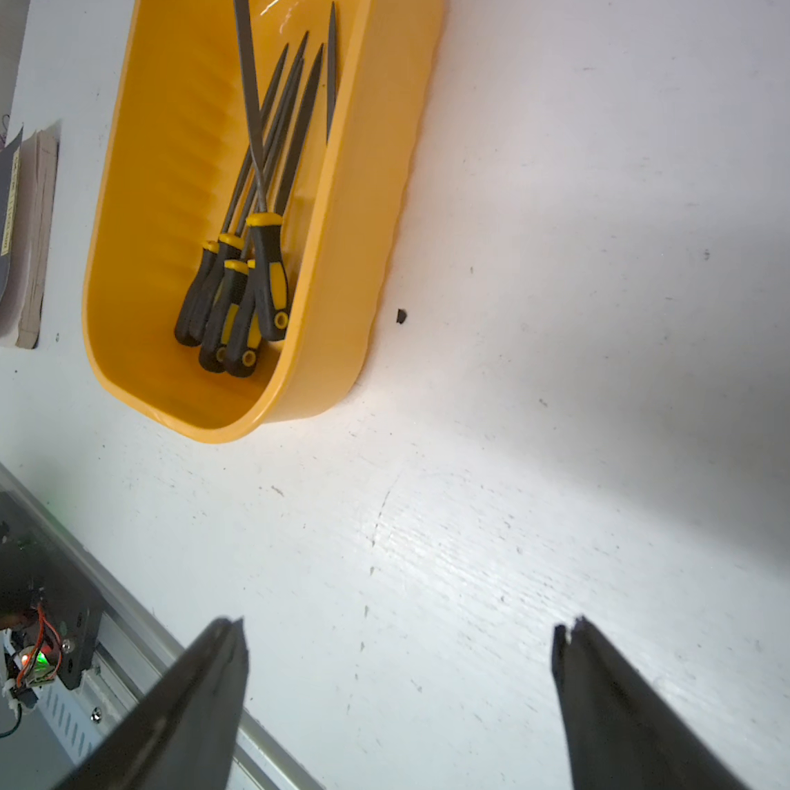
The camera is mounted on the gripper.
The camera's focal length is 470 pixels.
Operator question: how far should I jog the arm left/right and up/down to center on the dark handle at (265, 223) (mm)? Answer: Left 65 mm and up 48 mm
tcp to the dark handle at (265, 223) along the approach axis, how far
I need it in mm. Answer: 186 mm
